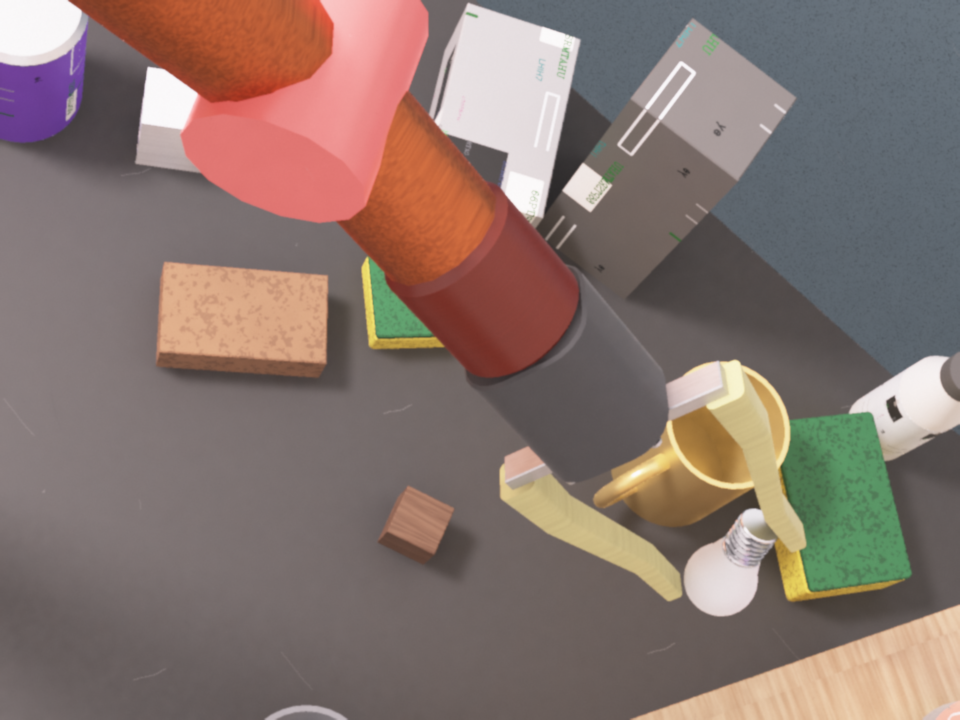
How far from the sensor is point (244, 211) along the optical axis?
107.6cm

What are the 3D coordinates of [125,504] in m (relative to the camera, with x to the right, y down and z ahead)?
(-0.207, 0.084, 1.001)

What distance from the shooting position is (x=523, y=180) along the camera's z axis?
3.469 ft

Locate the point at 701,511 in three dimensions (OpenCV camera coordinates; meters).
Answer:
(0.135, 0.092, 1.044)

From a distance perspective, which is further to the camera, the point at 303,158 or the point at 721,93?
the point at 721,93

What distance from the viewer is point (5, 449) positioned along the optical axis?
0.993 meters

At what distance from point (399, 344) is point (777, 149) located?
0.603 metres

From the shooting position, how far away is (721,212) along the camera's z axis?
5.490 feet

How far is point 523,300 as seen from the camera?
55.1 centimetres

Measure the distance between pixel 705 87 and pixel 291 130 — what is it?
52.0cm

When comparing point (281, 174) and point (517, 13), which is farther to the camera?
point (517, 13)

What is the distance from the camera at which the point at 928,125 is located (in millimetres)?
1391

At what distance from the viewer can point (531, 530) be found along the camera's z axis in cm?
105.8

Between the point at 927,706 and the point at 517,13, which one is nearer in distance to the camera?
the point at 927,706

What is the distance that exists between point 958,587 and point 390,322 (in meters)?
0.411

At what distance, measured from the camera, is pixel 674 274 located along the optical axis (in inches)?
44.83

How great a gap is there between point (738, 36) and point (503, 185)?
0.494 m
